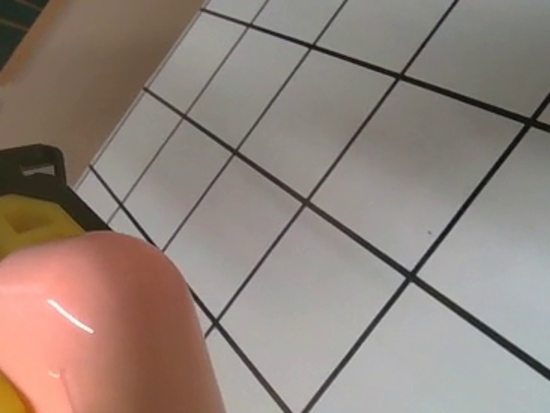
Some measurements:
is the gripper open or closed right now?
can't tell, it's mostly out of frame
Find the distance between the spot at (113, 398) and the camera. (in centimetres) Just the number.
8.4
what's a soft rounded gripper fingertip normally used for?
it's for gripping things securely without scratching or crushing them.
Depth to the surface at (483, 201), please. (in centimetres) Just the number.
31.1
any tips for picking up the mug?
there's no mug in view, so move the camera to find it before trying to grab anything.
